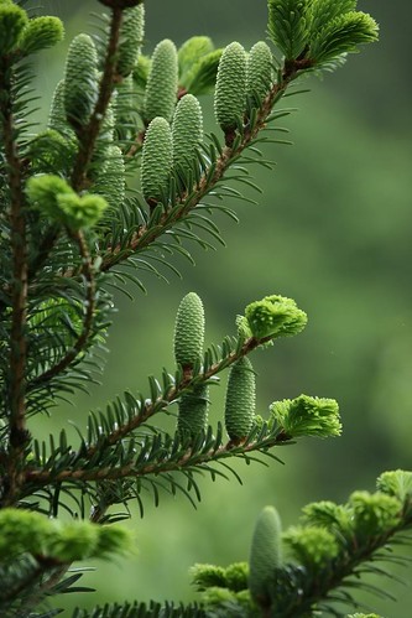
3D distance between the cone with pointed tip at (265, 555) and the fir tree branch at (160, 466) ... 0.21 m.
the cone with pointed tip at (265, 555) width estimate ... 0.02 m.
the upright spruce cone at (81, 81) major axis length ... 0.07 m.
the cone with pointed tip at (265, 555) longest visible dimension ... 0.07 m.
